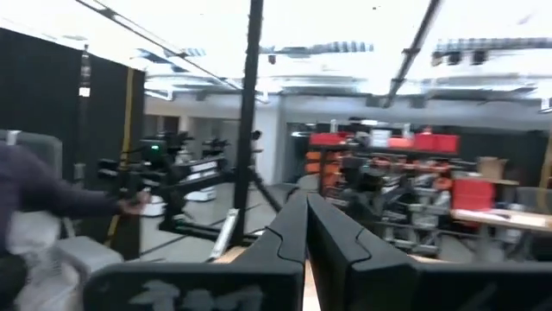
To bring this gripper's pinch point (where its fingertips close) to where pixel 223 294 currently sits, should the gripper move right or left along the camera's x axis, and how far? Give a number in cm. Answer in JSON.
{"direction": "left", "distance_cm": 1.7}

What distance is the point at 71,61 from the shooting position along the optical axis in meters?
1.899

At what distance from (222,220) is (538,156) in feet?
15.333

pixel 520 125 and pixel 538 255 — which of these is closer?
pixel 538 255

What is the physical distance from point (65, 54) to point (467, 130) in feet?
16.927

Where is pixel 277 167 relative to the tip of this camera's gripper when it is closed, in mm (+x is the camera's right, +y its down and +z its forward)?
(-5, 176, 5161)

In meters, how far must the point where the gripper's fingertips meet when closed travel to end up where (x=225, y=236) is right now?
0.693

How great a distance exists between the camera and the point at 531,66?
401.5 cm

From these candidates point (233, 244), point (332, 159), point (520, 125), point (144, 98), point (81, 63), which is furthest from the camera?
point (520, 125)

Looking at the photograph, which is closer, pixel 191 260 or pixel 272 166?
pixel 191 260

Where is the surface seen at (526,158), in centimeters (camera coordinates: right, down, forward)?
(369.6, 2.5, 407.9)

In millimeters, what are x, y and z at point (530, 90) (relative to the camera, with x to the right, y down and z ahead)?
(3864, -1012, 4196)

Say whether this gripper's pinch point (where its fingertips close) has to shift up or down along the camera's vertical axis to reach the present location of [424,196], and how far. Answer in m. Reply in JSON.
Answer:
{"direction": "down", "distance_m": 0.277}

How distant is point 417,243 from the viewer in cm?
206.6

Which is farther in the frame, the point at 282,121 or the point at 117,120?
the point at 282,121

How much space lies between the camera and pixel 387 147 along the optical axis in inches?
85.91

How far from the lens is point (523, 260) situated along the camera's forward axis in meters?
2.273

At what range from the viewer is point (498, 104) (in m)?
4.350

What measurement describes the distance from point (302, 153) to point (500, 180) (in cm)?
306.9

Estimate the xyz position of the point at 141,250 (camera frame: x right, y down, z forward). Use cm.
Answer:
(-128.7, 89.5, 263.5)

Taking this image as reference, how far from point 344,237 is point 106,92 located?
2453 mm

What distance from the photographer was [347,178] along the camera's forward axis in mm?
660

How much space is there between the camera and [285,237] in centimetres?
6.9

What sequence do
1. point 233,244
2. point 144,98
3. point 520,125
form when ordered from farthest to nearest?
point 520,125, point 144,98, point 233,244

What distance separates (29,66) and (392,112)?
4.671 m

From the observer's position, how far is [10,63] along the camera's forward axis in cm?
165.2

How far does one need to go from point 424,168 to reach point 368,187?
1744 mm
